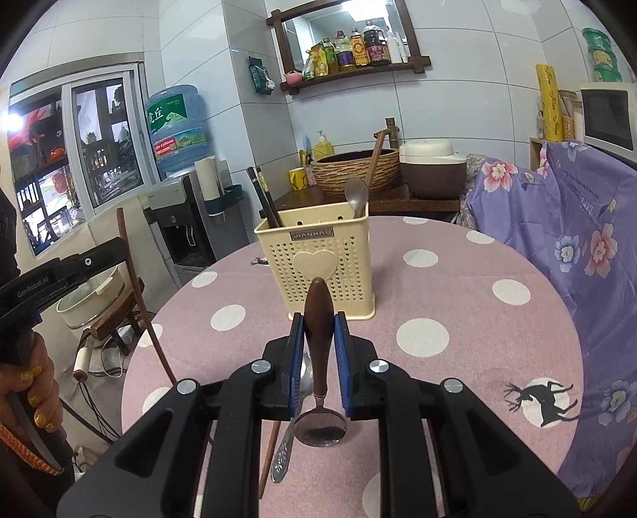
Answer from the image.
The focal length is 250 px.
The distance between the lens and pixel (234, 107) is 86.4 centimetres.
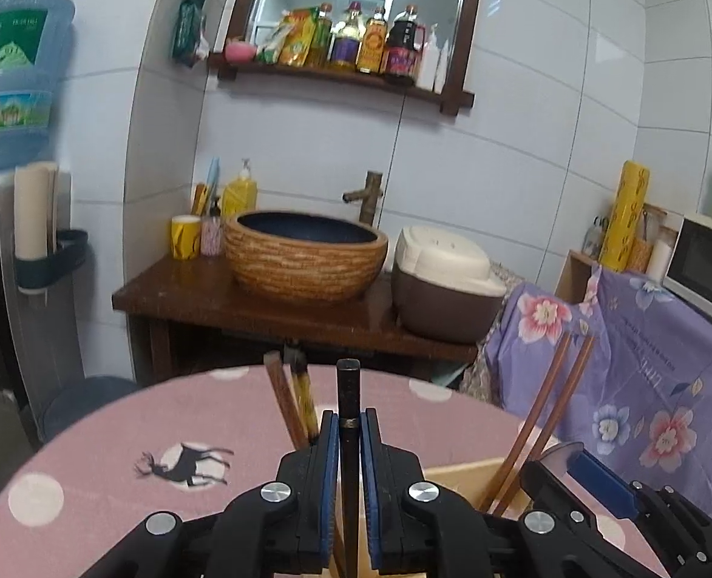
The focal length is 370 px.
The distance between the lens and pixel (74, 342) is 74.4 centimetres.
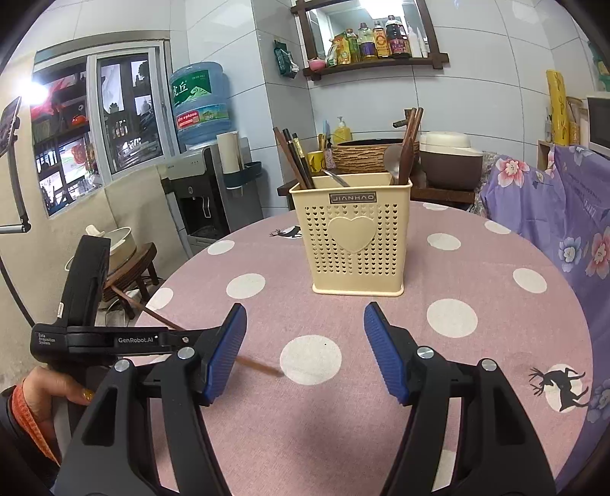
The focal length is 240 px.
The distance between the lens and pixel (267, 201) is 114.2 centimetres.
